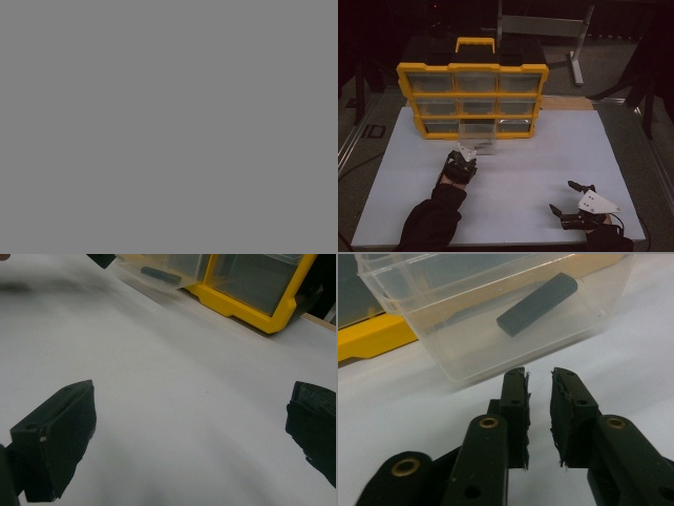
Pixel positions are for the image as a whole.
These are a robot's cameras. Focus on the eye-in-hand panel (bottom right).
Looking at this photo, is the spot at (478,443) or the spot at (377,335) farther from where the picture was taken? The spot at (377,335).
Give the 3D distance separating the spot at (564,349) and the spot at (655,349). 2.6 inches.
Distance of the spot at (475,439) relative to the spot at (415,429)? 4.2 inches.
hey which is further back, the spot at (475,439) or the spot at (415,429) The spot at (415,429).
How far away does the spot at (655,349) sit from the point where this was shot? 6.2 inches.
